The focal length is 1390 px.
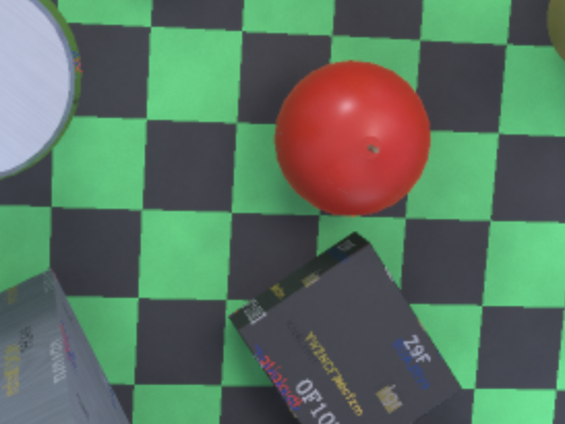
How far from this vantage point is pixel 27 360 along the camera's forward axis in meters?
0.50

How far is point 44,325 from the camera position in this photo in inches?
21.15

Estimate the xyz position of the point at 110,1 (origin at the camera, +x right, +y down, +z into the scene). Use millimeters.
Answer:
(-77, -94, 617)

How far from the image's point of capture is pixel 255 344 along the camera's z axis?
24.63 inches

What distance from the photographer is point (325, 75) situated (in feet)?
1.96

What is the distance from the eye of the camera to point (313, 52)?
639 millimetres

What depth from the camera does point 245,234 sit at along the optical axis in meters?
0.65

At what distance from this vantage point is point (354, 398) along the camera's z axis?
0.64 meters

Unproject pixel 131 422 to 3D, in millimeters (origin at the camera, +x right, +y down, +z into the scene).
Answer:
(-71, 100, 652)

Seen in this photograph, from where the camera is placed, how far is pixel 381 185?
1.946 ft

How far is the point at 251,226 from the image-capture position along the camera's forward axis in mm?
647
